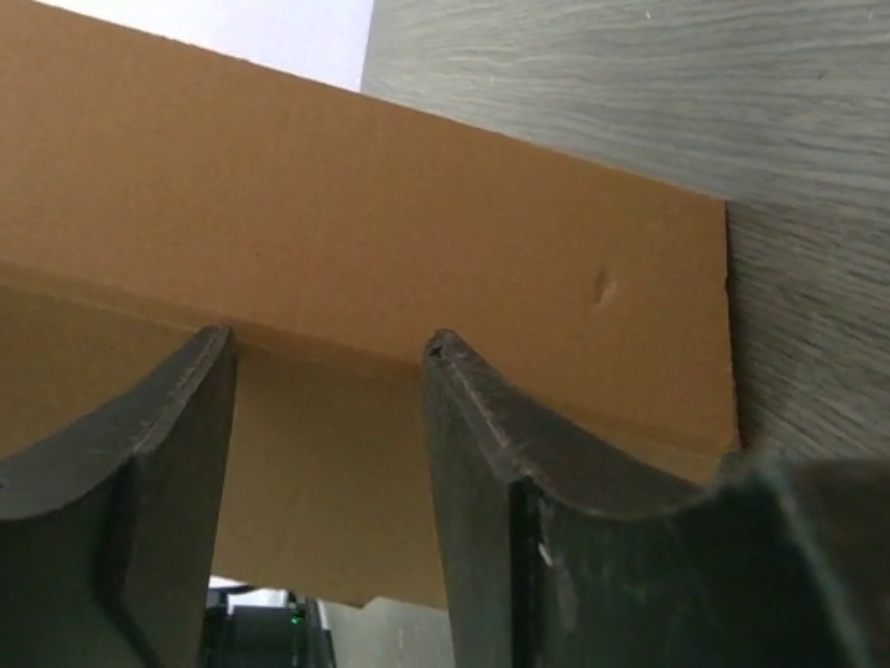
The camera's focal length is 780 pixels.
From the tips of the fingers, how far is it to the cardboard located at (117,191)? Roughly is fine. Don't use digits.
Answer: Five centimetres
